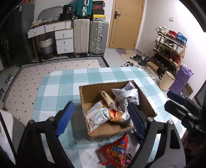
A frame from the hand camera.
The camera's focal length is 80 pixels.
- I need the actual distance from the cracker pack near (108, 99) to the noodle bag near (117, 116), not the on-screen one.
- Roughly 6.6 centimetres.
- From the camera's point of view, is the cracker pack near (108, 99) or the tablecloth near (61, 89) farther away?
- The tablecloth.
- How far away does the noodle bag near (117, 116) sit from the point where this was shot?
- Roughly 22.2 centimetres.
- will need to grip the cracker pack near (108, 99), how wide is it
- Roughly 2.3 centimetres.
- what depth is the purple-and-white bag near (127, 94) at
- Roughly 22.1 centimetres.
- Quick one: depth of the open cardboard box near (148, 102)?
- Roughly 21.1 centimetres.
